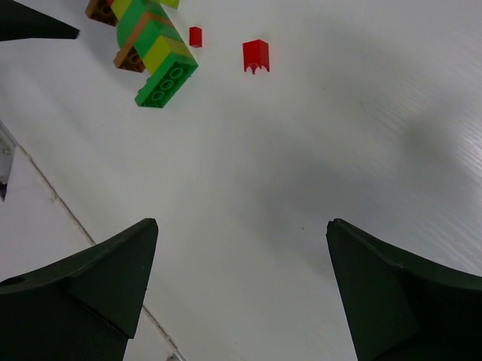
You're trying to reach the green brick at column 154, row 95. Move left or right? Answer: left
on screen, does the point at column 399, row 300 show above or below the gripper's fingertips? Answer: below
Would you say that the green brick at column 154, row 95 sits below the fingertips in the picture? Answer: no
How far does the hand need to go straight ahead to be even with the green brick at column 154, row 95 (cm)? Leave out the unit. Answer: 17.6
